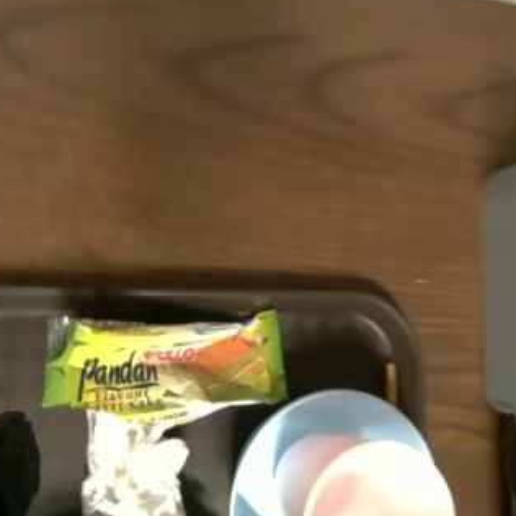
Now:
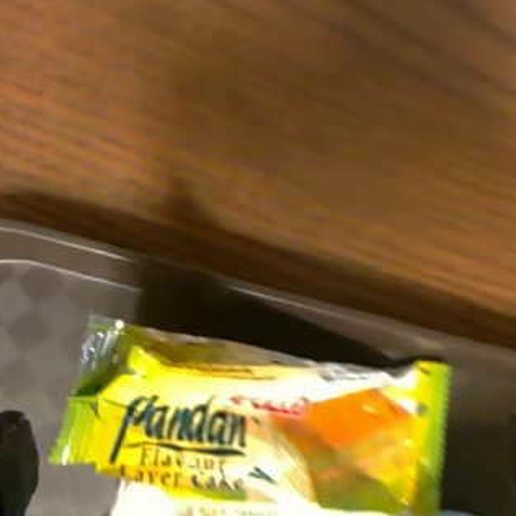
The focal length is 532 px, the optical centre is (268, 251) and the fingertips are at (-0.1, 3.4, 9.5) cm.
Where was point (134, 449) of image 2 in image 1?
[91, 392]
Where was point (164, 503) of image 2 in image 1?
[119, 426]
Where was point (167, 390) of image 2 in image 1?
[104, 354]
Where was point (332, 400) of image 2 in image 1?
[208, 347]
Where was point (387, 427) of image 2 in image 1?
[246, 354]
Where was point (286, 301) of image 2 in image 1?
[166, 293]
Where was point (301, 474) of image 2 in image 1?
[195, 387]
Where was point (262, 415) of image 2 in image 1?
[165, 363]
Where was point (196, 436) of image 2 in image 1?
[127, 380]
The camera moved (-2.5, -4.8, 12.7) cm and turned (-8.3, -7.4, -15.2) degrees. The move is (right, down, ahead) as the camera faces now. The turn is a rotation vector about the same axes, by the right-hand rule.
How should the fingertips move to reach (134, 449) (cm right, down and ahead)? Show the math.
In image 1: (91, 392)
Lens distortion: small
With the camera's turn undone = (91, 392) rotated by (8.3, 7.4, 15.2) degrees = (148, 270)
Disparity in y = 270 - 449 = -179 px
Pixels from centre = 270 - 251 = 19 px
Depth = (focal length × move down - pixels from centre × move ahead) / disparity = (532 × (-4.8) - 19 × 12.7) / (-179) = (-2553.6 - 241.3) / (-179) = -2794.9 / (-179) = 15.6 cm
Right of the camera = (x - centre x) × depth / focal length = (134 - 268) × 15.6 / 532 = -3.9 cm
Down from the camera = (y - centre y) × depth / focal length = (449 - 251) × 15.6 / 532 = 5.8 cm
Offset = (right, down, depth) - fingertips = (-3.9, 5.8, 15.6) - (-0.1, 3.4, 9.5) = (-3.8, 2.4, 6.1) cm
Is that point where the fingertips would close? no
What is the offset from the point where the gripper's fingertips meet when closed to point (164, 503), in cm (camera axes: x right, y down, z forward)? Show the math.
In image 1: (119, 426)
Lens distortion: small
With the camera's turn undone = (119, 426) rotated by (8.3, 7.4, 15.2) degrees = (166, 308)
Disparity in y = 308 - 503 = -195 px
Pixels from centre = 308 - 251 = 57 px
Depth = (focal length × move down - pixels from centre × move ahead) / disparity = (532 × (-4.8) - 57 × 12.7) / (-195) = (-2553.6 - 723.9) / (-195) = -3277.5 / (-195) = 16.8 cm
Right of the camera = (x - centre x) × depth / focal length = (164 - 268) × 16.8 / 532 = -3.3 cm
Down from the camera = (y - centre y) × depth / focal length = (503 - 251) × 16.8 / 532 = 8.0 cm
Offset = (right, down, depth) - fingertips = (-3.3, 8.0, 16.8) - (-0.1, 3.4, 9.5) = (-3.2, 4.6, 7.3) cm
Is that point where the fingertips would close? no
